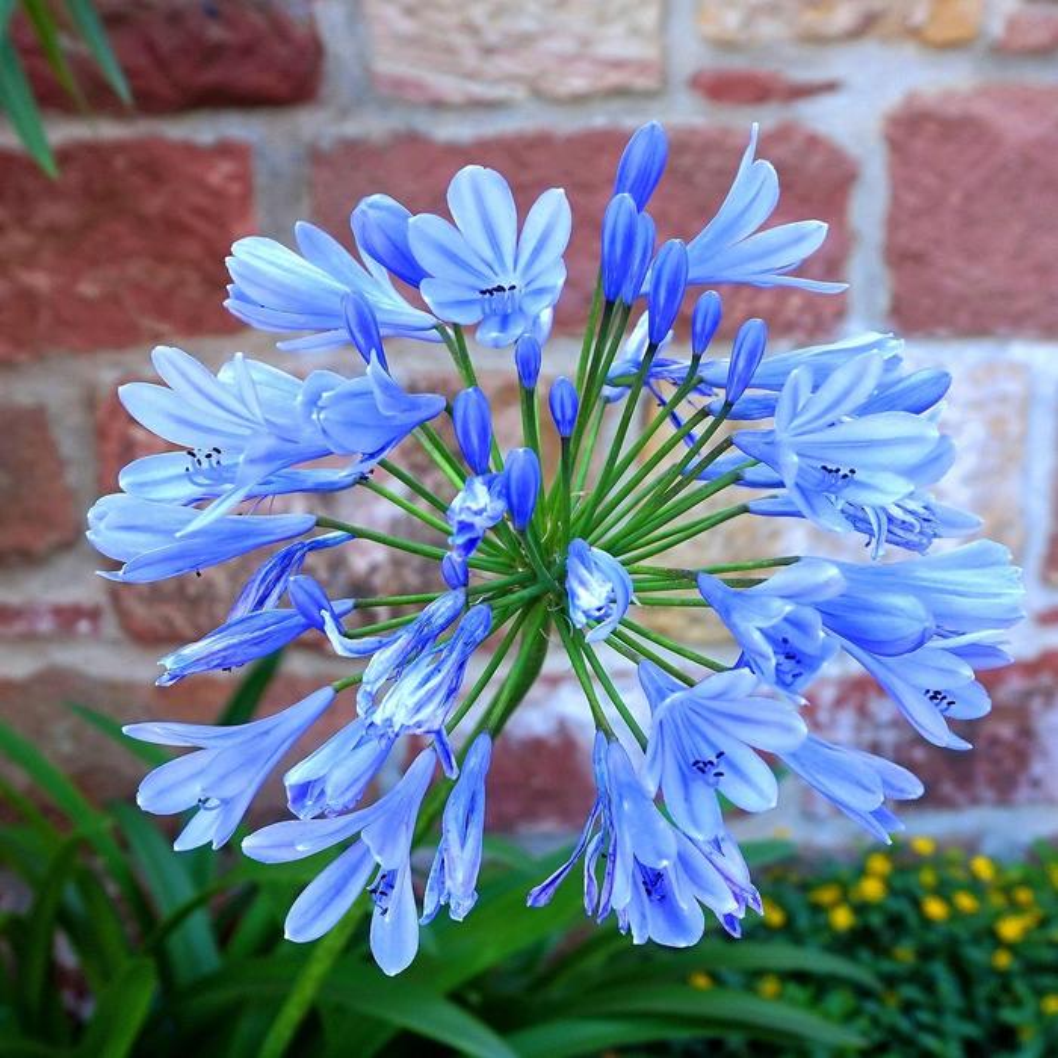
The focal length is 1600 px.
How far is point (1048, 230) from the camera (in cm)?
70.6
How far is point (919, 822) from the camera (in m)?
0.793
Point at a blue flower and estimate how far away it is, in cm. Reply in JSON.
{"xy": [260, 425], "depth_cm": 32.4}
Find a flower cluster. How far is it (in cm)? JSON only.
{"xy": [556, 547], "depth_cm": 36.4}
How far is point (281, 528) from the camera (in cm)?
35.5
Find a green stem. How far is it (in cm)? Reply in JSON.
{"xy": [673, 646], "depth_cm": 34.3}
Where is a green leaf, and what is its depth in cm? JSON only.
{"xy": [720, 1013], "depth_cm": 58.3}
